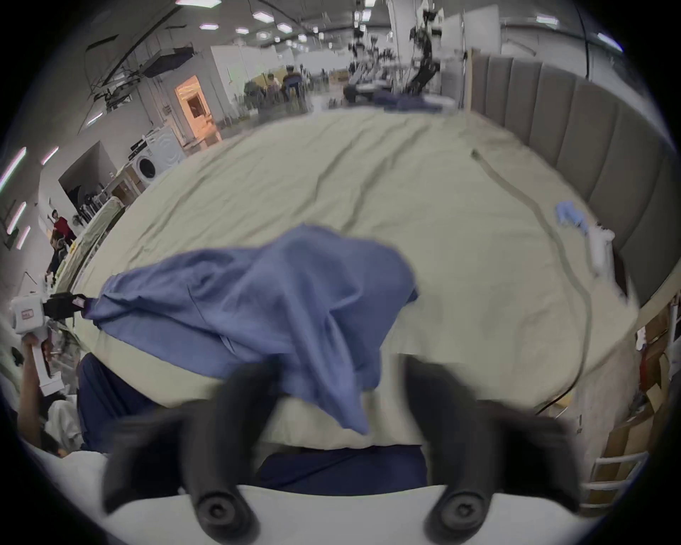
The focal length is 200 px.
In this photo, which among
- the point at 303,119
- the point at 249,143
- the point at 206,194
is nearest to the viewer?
the point at 206,194

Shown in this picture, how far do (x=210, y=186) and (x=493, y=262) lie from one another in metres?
0.641

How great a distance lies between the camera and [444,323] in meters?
0.175

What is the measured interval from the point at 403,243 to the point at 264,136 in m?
0.782

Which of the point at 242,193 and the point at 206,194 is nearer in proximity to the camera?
the point at 242,193

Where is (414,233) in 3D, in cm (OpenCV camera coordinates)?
(9.5, -5.0, 24.4)

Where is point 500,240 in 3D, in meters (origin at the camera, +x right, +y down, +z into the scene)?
(0.222, -0.045, 0.219)

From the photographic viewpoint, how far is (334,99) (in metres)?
3.309

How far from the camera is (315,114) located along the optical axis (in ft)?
2.587

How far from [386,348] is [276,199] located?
0.298 meters

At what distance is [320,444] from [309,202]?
0.315 meters

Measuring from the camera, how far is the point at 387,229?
25.3cm

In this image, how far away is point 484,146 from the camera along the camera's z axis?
39.5 cm

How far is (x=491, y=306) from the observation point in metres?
0.174

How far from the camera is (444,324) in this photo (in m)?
0.174

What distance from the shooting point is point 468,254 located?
21.5cm

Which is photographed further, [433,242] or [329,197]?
[329,197]

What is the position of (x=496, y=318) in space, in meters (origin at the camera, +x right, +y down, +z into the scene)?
(0.162, 0.047, 0.166)

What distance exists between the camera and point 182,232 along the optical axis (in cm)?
33.5

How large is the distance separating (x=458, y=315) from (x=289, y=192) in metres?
0.324

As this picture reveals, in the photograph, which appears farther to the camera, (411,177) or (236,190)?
(236,190)

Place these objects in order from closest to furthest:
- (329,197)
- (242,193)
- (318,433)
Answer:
(318,433) → (329,197) → (242,193)

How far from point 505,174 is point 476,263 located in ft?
0.997
